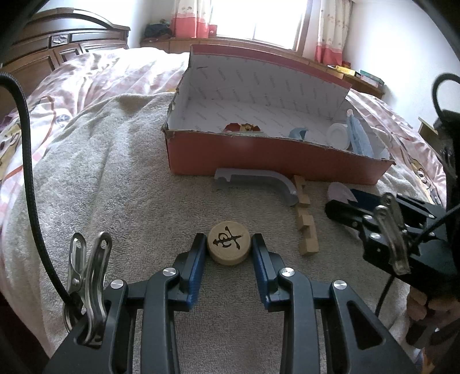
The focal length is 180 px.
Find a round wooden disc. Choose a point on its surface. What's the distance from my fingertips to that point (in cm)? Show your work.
Where the fingertips would meet: at (230, 239), depth ≈ 13.1 cm
Round wooden disc: at (229, 247), depth ≈ 11.2 cm
Forward = object depth - fingertip depth = 11.2 - 13.1 = -1.9 cm
Right of the fingertips ≈ 0.0 cm
Down from the fingertips ≈ 0.1 cm
Straight-line distance = sqrt(forward^2 + right^2 + down^2) = sqrt((-1.9)^2 + 0.0^2 + 0.1^2) = 1.9 cm
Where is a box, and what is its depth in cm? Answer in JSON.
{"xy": [259, 155], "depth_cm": 13.9}
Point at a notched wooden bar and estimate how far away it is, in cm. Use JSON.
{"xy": [306, 219], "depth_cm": 13.6}
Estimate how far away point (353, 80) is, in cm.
156.5
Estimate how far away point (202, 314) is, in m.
0.094
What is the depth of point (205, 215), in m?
0.136
